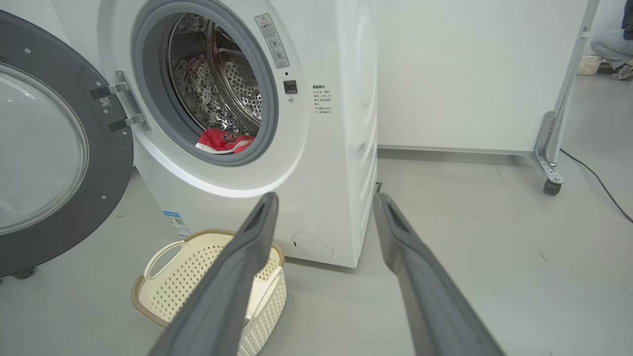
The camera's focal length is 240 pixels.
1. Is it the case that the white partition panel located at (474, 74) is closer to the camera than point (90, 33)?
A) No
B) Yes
A)
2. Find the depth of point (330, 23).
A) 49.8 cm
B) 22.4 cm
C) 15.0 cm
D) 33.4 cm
D)
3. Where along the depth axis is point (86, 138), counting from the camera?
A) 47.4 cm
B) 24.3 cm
A)
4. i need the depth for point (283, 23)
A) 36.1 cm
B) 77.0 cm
A)
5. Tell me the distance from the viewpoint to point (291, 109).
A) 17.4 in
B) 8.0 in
A)
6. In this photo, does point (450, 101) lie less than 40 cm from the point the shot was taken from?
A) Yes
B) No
B)
